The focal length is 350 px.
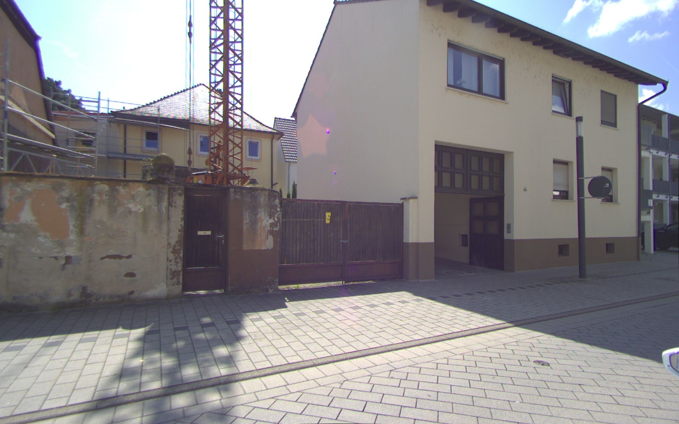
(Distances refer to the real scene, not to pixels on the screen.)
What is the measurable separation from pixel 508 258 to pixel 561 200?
128 inches

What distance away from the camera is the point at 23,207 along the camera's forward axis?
5539mm

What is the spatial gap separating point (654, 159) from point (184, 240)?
35.4 meters

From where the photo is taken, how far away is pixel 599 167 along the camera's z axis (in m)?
13.8

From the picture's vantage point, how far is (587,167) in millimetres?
12969

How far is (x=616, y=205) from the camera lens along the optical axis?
45.8 ft

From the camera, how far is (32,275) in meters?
5.58

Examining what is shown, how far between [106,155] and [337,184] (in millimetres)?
15941

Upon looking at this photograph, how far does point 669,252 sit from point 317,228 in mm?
18955

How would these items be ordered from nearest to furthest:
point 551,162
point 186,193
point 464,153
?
point 186,193, point 464,153, point 551,162

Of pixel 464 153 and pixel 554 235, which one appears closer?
pixel 464 153

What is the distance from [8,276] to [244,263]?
365cm

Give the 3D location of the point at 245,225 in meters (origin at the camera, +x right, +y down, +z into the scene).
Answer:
(-1.99, 0.22, 7.18)

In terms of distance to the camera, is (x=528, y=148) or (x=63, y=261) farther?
(x=528, y=148)

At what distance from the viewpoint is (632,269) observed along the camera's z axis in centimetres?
1124

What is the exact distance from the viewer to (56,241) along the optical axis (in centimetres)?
575

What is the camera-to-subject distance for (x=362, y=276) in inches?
349

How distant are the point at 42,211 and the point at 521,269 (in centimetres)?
1179

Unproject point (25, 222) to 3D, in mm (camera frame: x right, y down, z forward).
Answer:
(-5042, 117, 5555)

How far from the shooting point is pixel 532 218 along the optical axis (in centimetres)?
1145

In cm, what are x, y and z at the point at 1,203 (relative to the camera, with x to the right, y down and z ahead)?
(-530, -17, 542)

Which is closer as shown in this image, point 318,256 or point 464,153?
point 318,256

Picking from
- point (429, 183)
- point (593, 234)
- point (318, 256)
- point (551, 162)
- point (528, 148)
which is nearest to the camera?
point (318, 256)
